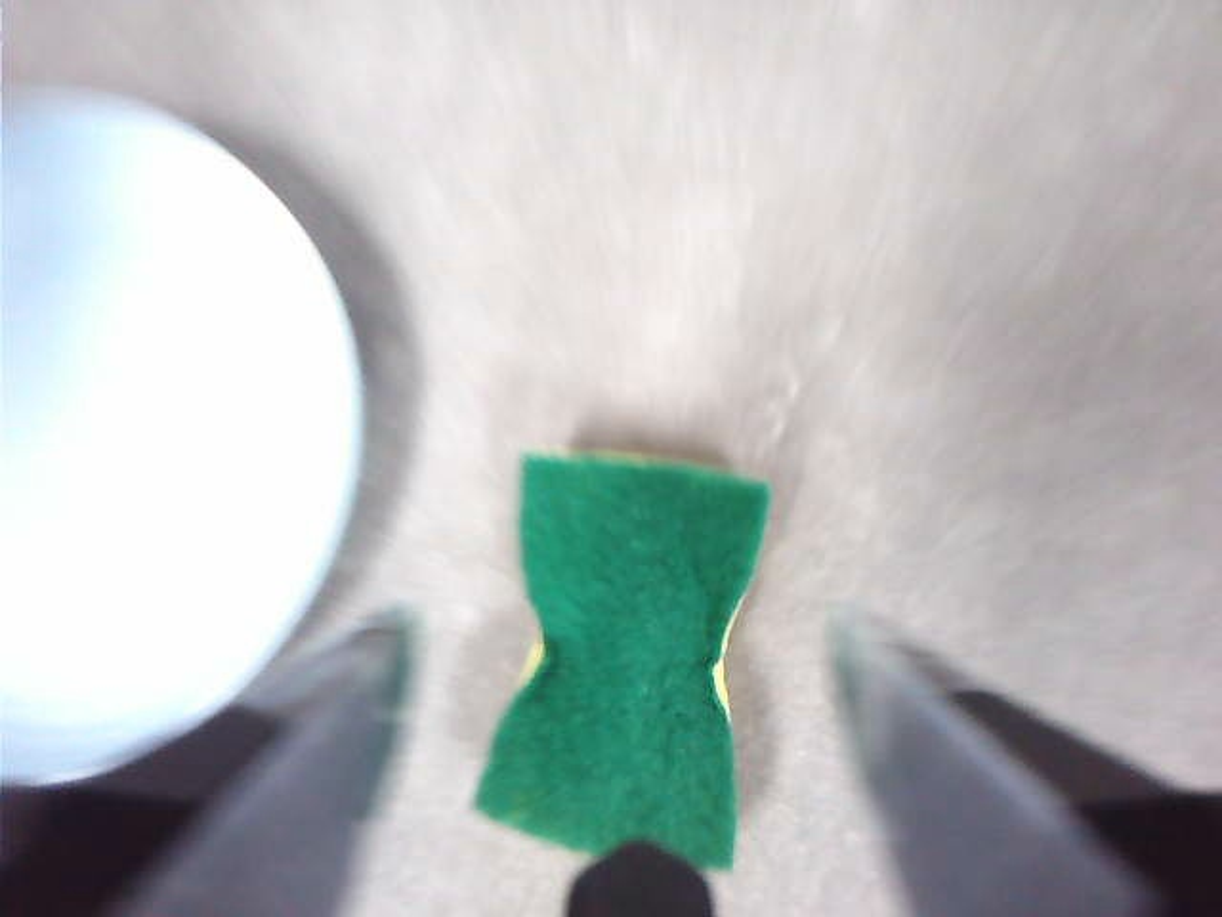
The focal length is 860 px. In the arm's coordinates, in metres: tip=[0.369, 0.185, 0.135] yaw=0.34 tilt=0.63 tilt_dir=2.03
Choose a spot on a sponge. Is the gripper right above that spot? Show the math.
Sponge: pixel (613, 749)
Going straight down, the gripper lands at: (651, 644)
Gap right in the picture ~ -0.010 m
Gap up in the picture ~ -0.025 m
Picture right, in the arm's axes = (cos(yaw), sin(yaw)) = (cos(0.34), sin(0.34)) = (0.943, 0.333)
Picture up, in the arm's axes = (-sin(yaw), cos(yaw)) = (-0.333, 0.943)
Move = gap right * picture right + gap up * picture up = -0.010 * (0.943, 0.333) + (-0.025) * (-0.333, 0.943) = (-0.001, -0.027) m
Goal = tip + move = (0.369, 0.185) + (-0.001, -0.027) = (0.368, 0.158) m
Distance to move = sqrt((-0.001)**2 + (-0.027)**2) = 0.027 m
Lined up (within 0.02 m)? 0.027 >= 0.02, so no
